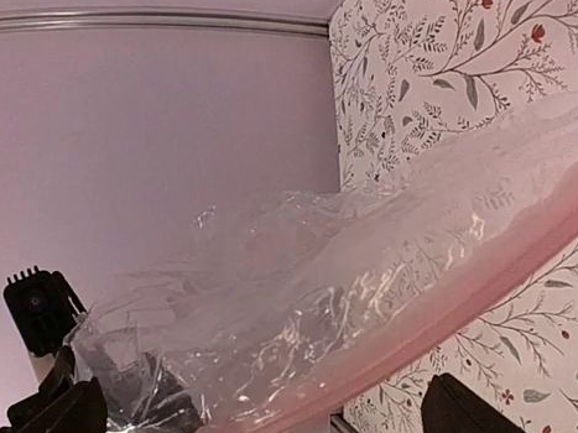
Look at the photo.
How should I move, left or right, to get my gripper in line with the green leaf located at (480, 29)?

right

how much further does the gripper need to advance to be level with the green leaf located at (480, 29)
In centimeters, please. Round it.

31 cm

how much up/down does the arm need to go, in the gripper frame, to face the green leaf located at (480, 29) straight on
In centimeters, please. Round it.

up: 8 cm

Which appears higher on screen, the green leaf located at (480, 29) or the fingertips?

the green leaf located at (480, 29)

